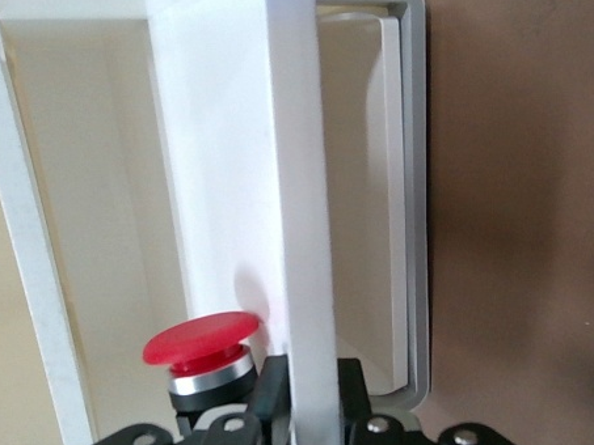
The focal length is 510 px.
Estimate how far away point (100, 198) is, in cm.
24.9
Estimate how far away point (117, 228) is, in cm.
25.7
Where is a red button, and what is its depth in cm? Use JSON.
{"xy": [198, 346], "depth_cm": 15.8}
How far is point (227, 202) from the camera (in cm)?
20.1
